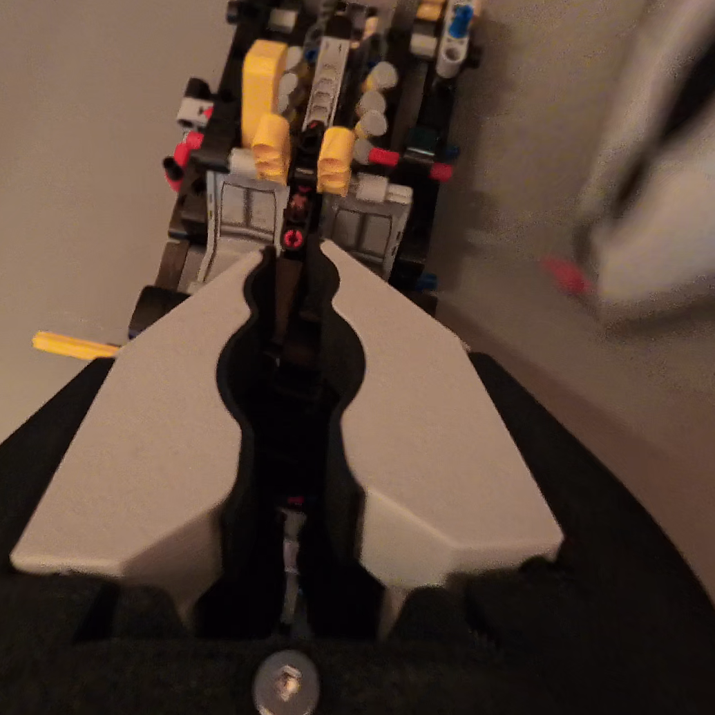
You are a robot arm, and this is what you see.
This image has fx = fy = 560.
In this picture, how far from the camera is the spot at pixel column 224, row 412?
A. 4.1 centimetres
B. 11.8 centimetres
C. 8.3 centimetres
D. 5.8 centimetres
C. 8.3 centimetres

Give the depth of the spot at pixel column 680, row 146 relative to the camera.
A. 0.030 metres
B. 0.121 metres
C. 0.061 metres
B. 0.121 metres

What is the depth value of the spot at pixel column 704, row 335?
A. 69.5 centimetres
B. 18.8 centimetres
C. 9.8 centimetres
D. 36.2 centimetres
B. 18.8 centimetres

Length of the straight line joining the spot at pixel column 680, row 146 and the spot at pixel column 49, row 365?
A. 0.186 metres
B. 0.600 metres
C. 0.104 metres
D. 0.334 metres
A. 0.186 metres

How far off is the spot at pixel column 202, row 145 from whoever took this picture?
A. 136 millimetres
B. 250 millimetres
A. 136 millimetres

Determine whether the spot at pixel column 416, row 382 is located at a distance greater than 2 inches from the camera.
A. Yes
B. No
A. Yes

